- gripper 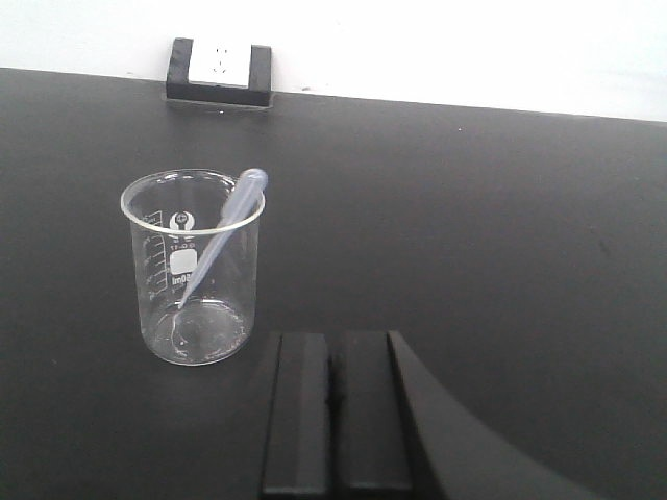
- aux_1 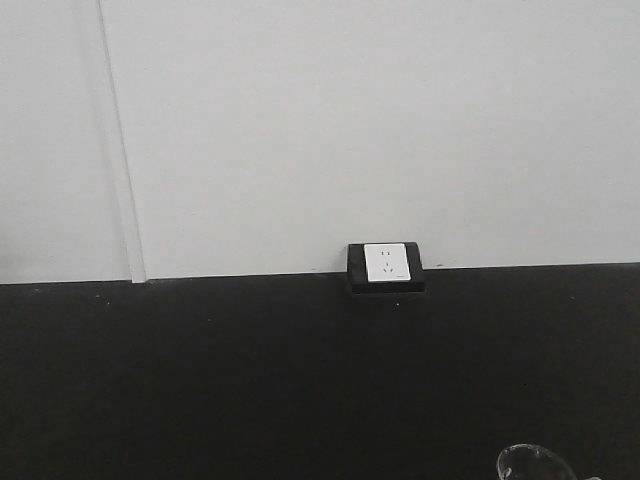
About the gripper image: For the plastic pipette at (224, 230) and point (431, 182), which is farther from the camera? Point (431, 182)
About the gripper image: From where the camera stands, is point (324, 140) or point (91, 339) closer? Point (91, 339)
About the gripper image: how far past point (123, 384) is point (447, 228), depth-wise Roughly 19.5 centimeters
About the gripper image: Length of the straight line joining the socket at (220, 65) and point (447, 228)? Roughly 45.1 centimeters
